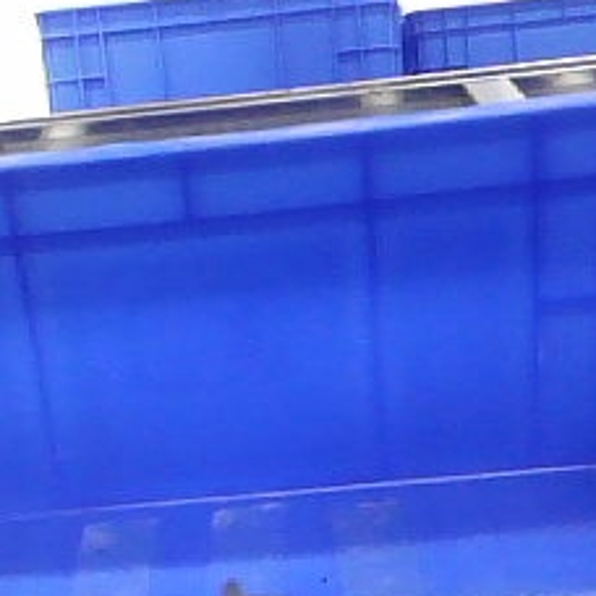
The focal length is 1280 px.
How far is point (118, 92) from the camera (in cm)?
159.0
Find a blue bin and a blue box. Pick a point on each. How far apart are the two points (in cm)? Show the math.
Blue bin: pixel (330, 30), depth ~ 156.6 cm
Blue box: pixel (558, 27), depth ~ 190.5 cm
Difference across the image ~ 37.9 cm
Depth difference = 190.5 - 156.6 = 33.9 cm
Total distance = sqrt(difference across the image**2 + depth difference**2) = sqrt(37.9**2 + 33.9**2) = 50.8 cm
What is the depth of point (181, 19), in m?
1.569
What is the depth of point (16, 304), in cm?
52.1
